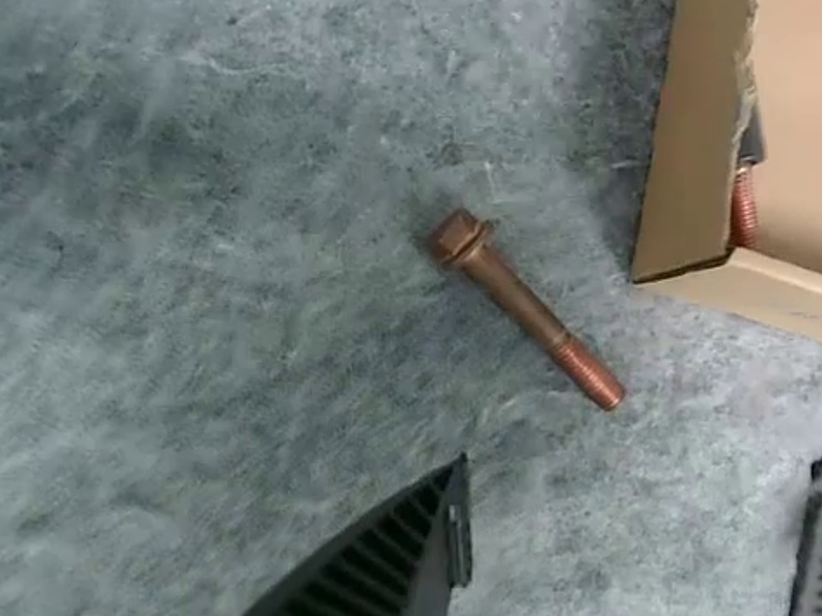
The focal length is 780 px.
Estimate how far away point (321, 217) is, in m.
0.213
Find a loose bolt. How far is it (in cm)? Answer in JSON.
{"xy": [524, 309], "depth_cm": 22.3}
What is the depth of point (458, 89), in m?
0.229
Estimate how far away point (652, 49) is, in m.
0.253
